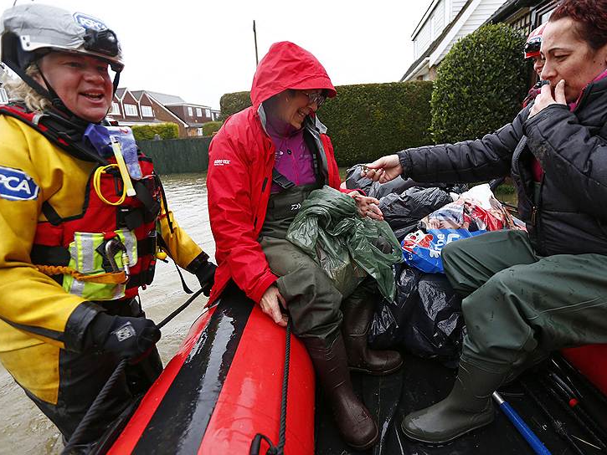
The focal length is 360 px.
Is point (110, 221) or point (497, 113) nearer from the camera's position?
point (110, 221)

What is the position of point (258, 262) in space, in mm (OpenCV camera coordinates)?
(-221, 178, 1887)

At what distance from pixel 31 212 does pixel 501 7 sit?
9.29 m

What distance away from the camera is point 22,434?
2.81 metres

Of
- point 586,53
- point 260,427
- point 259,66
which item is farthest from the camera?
point 259,66

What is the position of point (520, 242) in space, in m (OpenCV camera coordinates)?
(1.25, 0.09, 1.97)

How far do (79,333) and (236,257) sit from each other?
72cm

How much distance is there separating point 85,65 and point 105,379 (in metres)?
1.34

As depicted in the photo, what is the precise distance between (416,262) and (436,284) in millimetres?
199

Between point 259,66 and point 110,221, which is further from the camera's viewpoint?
point 259,66

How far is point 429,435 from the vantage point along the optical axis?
1.67 metres

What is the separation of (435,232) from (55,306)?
212cm

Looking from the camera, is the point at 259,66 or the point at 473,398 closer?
the point at 473,398

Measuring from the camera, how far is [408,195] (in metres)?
3.11

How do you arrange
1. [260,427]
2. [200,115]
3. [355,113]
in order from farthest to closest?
[200,115] > [355,113] > [260,427]

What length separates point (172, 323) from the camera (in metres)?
4.09

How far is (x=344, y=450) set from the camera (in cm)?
176

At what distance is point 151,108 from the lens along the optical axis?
51356 millimetres

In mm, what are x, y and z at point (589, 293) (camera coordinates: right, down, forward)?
(1177, 274, 1371)

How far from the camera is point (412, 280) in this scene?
234cm

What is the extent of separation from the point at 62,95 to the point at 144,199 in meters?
0.52

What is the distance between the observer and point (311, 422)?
159cm

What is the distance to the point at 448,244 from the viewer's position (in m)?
2.19
